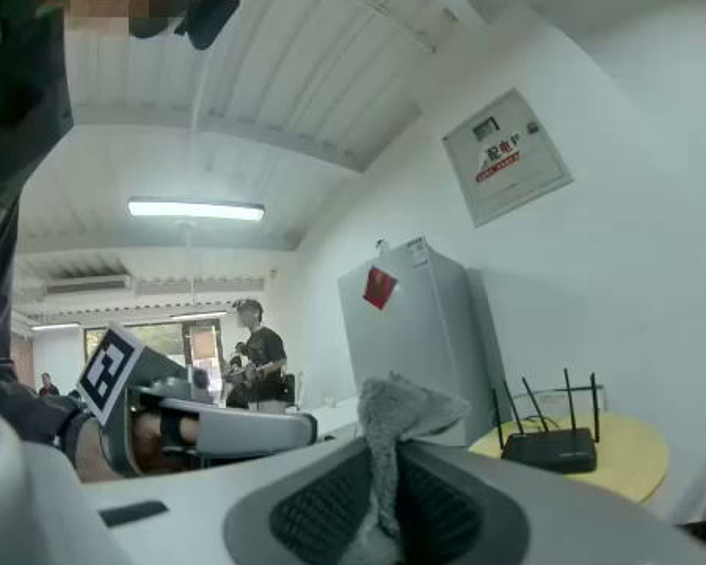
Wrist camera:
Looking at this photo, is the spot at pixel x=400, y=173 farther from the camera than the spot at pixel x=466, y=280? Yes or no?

Yes.

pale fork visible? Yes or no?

No.

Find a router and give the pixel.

x=549, y=449

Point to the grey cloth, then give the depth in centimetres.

x=393, y=459, 9 cm

